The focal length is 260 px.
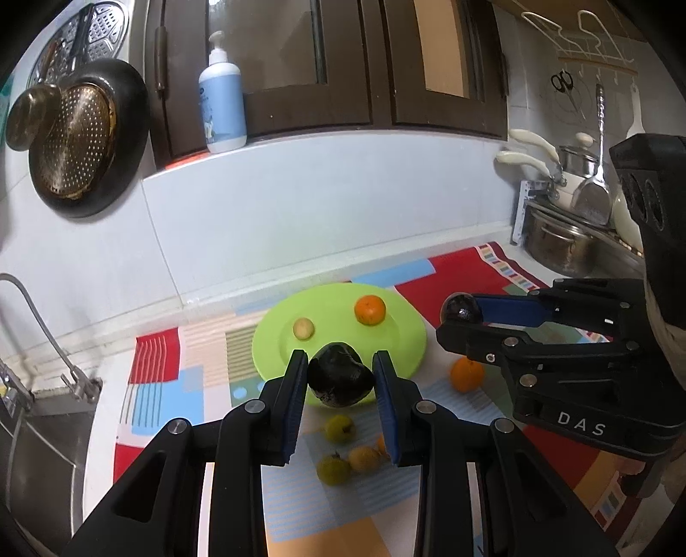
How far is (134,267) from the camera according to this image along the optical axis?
0.304 meters

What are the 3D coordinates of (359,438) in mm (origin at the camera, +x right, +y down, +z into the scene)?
(19, 141, 223)

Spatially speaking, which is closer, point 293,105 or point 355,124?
point 293,105

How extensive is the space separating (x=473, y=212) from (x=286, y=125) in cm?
40.1

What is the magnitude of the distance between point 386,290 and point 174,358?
334mm

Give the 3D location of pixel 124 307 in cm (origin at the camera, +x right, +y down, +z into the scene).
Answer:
(-35.2, 2.7, 32.2)

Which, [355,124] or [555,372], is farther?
[355,124]

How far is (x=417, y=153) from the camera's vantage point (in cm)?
37.7

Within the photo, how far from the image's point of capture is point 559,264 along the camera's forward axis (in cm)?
41.8

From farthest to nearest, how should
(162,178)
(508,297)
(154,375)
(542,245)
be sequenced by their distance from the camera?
(542,245) > (154,375) > (162,178) > (508,297)

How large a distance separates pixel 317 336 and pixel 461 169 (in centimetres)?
39.6

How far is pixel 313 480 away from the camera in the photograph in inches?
7.46

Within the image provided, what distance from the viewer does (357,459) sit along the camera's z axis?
0.187 metres

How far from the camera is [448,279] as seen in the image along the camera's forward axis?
0.434 m

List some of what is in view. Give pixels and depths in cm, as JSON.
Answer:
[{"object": "dark avocado", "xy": [339, 381], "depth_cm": 10.7}]

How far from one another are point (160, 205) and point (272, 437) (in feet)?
1.133

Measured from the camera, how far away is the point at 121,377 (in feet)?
0.946

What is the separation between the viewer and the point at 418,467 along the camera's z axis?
7.47 inches
